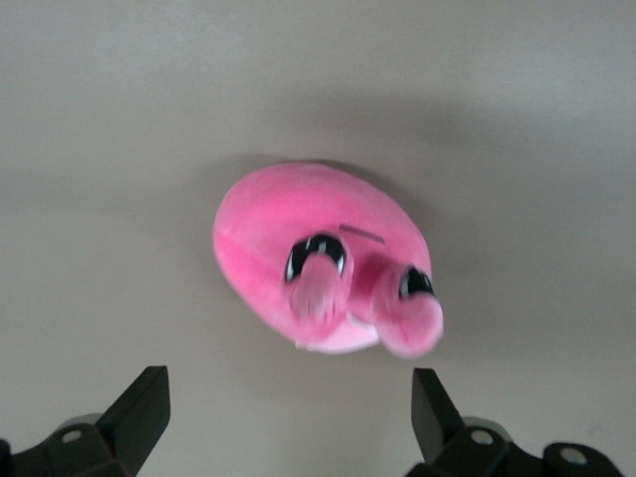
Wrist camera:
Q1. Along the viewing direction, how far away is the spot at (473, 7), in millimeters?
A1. 353 mm

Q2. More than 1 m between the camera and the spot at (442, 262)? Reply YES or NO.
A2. NO

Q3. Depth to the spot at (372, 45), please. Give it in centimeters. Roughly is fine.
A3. 36 cm

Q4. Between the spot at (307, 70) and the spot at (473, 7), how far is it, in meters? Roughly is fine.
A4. 0.15 m

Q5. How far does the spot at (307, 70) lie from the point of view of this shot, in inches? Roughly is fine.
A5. 14 in

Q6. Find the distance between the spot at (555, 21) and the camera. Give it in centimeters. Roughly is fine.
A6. 36 cm

